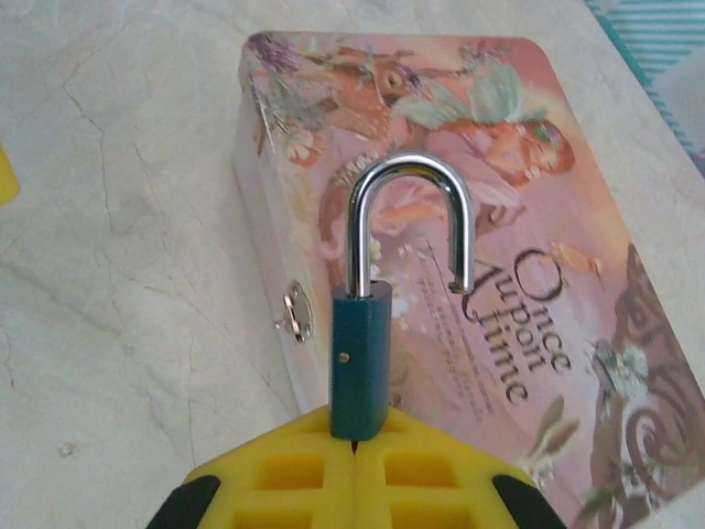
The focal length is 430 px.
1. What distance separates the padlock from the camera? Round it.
7 cm
